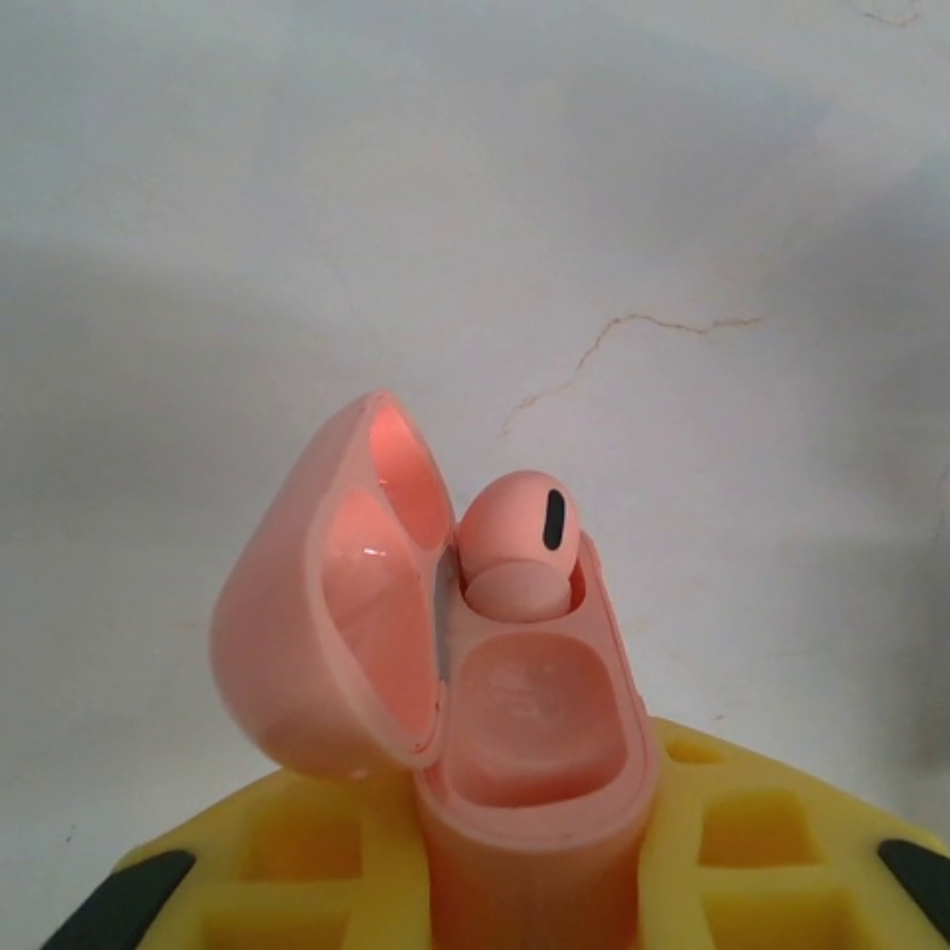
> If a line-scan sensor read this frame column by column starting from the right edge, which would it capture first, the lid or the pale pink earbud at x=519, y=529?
The pale pink earbud.
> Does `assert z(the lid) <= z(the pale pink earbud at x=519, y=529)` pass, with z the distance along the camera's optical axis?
Yes.
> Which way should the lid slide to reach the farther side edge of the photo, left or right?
Right.
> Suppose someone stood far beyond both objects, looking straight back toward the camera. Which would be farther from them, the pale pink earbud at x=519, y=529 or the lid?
The lid.
